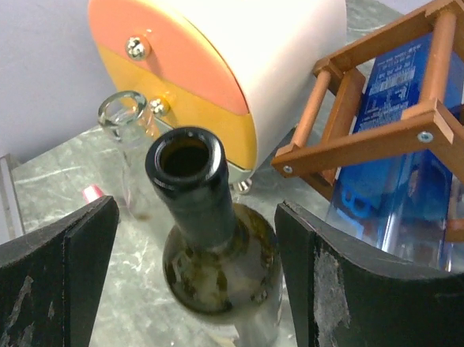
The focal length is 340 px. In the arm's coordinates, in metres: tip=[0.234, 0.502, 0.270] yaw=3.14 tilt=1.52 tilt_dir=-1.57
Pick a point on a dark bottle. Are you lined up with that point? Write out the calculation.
Dark bottle: at (223, 266)
Spot straight below the gripper: (196, 206)
Gap right in the image ≈ 0.006 m
Gap up in the image ≈ -0.010 m
Image right, in the arm's axes = (cos(yaw), sin(yaw)) = (cos(3.14), sin(3.14)) = (-1.000, 0.002)
Image up, in the arm's axes = (-sin(yaw), cos(yaw)) = (-0.002, -1.000)
Move = gap right · image right + gap up · image up = 0.006 · (-1.000, 0.002) + (-0.010) · (-0.002, -1.000) = (-0.006, 0.010) m
New position = tip + move = (0.234, 0.502) + (-0.006, 0.010) = (0.228, 0.512) m
Length of the move = √((-0.006)² + 0.010²) = 0.012 m
Lined up (within 0.02 m)? 0.012 < 0.02, so yes
